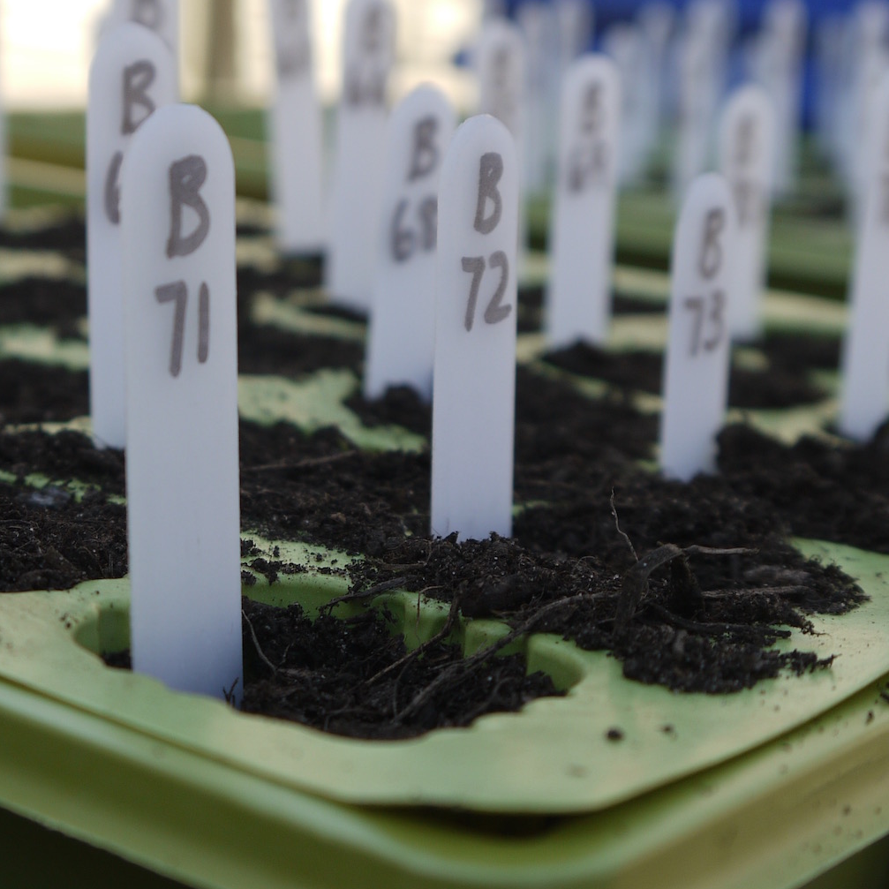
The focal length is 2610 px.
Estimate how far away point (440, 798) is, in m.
0.362
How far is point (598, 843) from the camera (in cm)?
36.3
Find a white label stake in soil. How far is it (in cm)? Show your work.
Location: (181, 406)
Opposite edges: (176, 104), (192, 687)
Span in the image = sqrt((192 - 176)^2 + (687 - 104)^2) = 583 px
Actual span ≈ 9.0 cm
Distance = focal length * actual span / span in the image = 2610 * 9.0 / 583 = 40.3 cm
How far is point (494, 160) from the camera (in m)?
0.449
